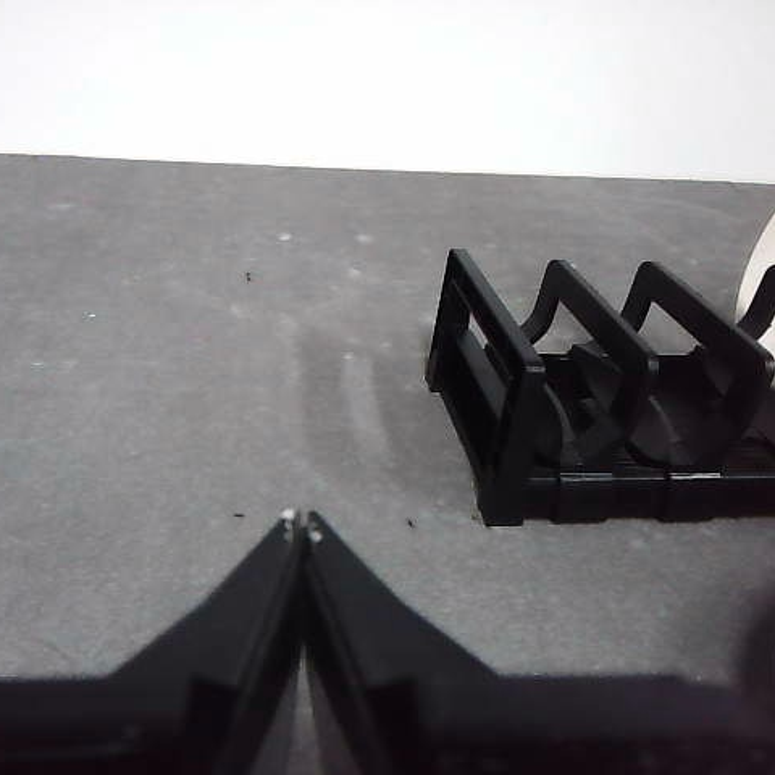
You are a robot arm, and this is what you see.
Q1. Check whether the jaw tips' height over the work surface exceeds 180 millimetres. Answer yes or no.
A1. No.

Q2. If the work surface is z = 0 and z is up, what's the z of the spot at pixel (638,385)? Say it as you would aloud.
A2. Sixty-three millimetres.

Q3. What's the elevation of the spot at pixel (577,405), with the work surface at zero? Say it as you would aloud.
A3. Twenty millimetres.

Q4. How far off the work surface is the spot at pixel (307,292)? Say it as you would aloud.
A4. Zero millimetres.

